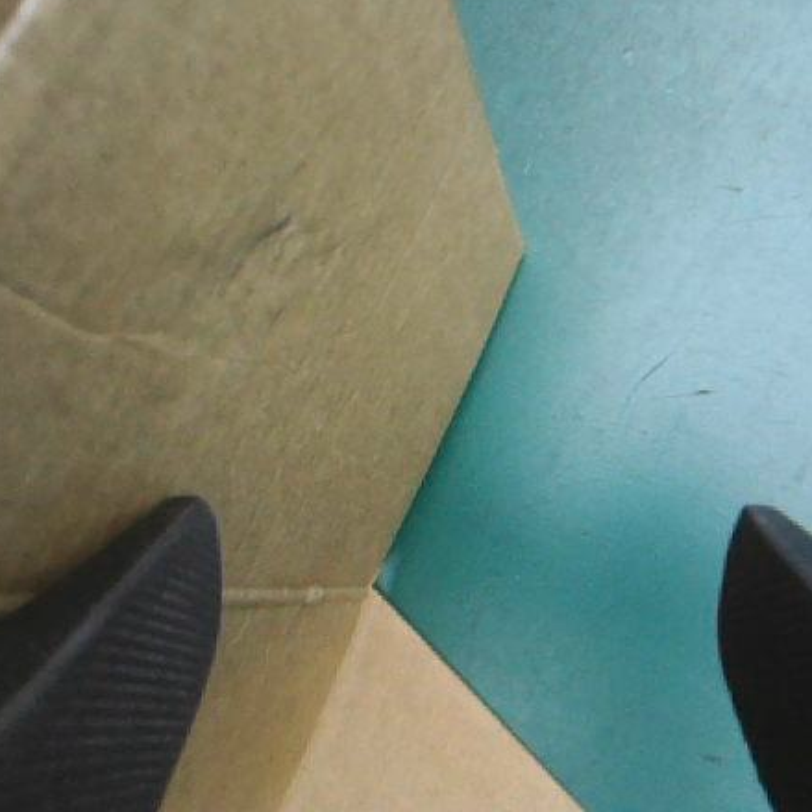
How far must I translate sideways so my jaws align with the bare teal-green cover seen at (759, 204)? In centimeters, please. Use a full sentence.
To be in line with the bare teal-green cover seen at (759, 204), the fingertips should slide 7.8 centimetres to the right.
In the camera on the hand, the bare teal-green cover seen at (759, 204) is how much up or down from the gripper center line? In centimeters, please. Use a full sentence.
To line the gripper up with the bare teal-green cover seen at (759, 204) in its own frame, it must move 1.7 centimetres up.
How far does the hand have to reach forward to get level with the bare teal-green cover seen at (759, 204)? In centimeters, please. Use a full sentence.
For the fingertips to be even with the bare teal-green cover seen at (759, 204), the arm must advance 13.7 centimetres.
